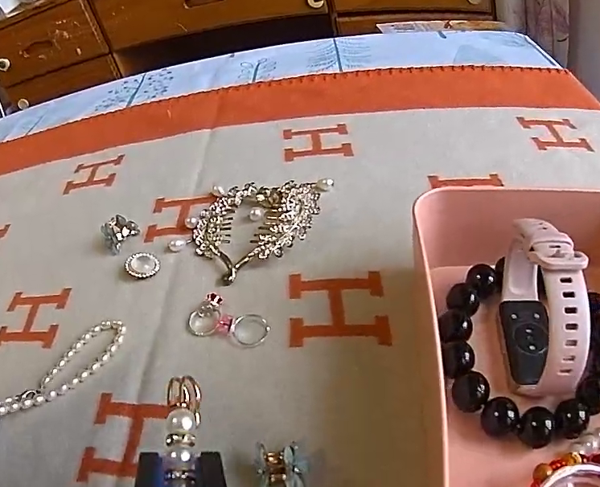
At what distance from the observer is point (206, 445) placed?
7.11 inches

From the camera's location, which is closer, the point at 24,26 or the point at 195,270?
the point at 195,270

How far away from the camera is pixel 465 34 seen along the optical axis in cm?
47.5

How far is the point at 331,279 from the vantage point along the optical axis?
0.240 m

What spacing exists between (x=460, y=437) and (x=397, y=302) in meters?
0.073

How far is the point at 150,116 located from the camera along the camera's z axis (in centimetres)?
42.1

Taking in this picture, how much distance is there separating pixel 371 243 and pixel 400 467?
120 millimetres

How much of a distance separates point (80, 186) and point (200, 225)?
0.132m

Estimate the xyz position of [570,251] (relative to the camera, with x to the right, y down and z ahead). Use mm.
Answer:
(97, -2, 156)

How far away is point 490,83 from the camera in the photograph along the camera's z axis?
0.379m

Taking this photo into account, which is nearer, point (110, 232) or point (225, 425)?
point (225, 425)

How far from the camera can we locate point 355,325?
21.7 cm

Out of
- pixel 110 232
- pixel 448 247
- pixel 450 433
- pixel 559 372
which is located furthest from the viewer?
pixel 110 232

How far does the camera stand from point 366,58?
44.5cm

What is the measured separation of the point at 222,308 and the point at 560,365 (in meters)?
0.156

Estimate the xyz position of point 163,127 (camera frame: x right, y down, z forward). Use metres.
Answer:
(-0.109, -0.100, 0.396)

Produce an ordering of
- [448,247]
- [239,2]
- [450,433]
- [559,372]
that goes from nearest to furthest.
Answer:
[559,372]
[450,433]
[448,247]
[239,2]

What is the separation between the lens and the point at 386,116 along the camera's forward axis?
1.156 feet

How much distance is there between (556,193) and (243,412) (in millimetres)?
168

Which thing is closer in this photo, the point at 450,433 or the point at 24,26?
the point at 450,433

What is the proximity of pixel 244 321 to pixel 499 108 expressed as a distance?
0.259 metres

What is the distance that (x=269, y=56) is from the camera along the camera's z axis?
1.597 feet

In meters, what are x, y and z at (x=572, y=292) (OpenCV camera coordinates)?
(0.092, 0.011, 0.147)
